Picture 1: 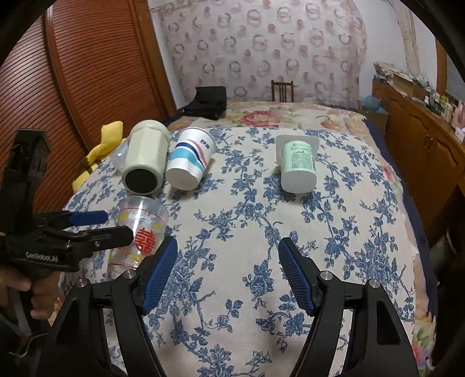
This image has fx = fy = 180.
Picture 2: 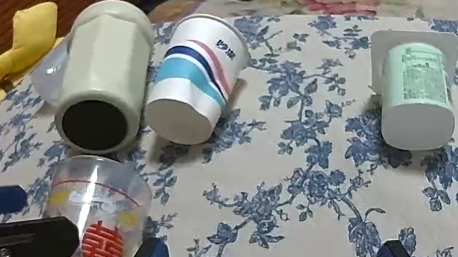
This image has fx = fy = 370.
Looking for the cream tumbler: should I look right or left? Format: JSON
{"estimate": "left"}
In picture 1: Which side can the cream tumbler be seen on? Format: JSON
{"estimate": "left"}
